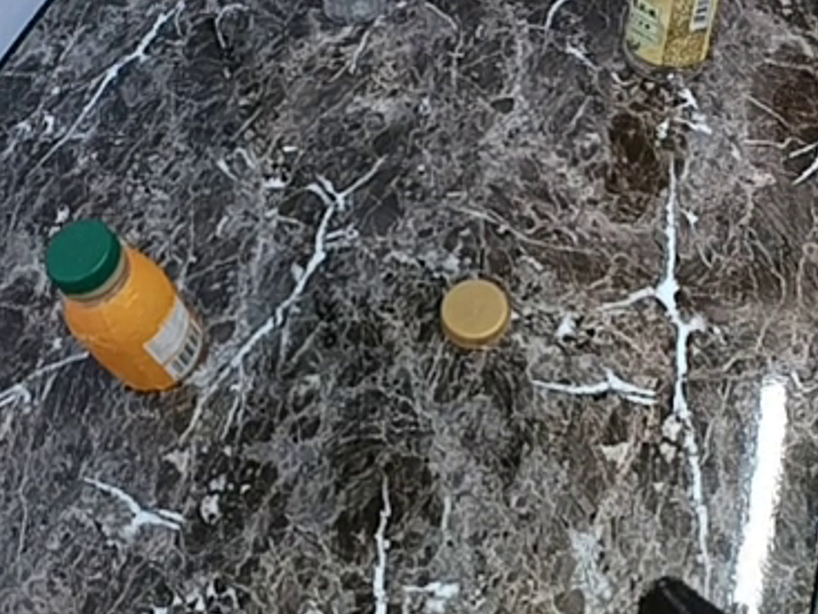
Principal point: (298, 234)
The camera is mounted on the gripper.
<question>Determine the vector, in centimetres, from the camera's origin to the short orange bottle, with components along x right, y down, z forward.</question>
<answer>(-9.0, 4.2, 39.1)</answer>
